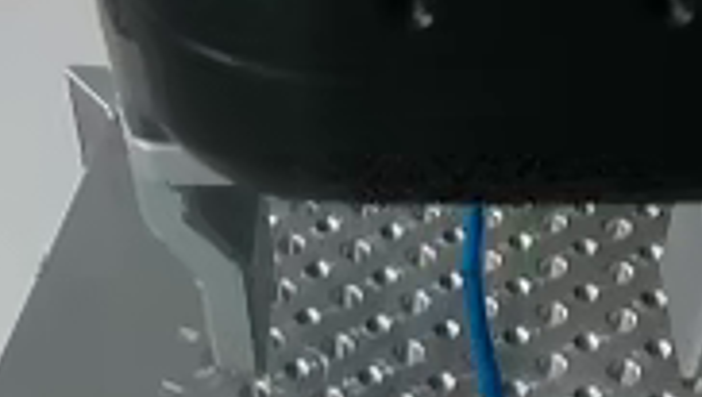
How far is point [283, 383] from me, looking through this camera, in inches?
Approximately 12.7 inches
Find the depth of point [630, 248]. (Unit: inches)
Approximately 14.2 inches
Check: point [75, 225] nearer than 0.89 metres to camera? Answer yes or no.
Yes
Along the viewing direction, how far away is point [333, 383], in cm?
Approximately 32.1 centimetres
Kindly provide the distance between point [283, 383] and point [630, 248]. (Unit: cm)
Approximately 11.7 centimetres
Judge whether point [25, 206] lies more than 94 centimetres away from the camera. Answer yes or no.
Yes
